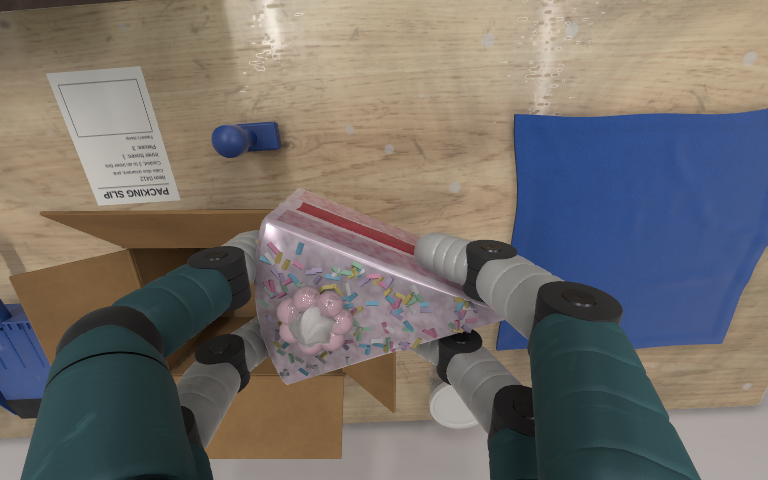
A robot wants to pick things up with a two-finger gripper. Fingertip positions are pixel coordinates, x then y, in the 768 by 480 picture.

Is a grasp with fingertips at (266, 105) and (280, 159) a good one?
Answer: No

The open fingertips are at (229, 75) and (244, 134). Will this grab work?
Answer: No

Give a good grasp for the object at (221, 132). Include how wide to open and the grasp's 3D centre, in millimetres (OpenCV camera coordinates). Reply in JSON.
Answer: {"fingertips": [[230, 112], [247, 165]], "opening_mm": 52, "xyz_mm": [-148, -102, 332]}

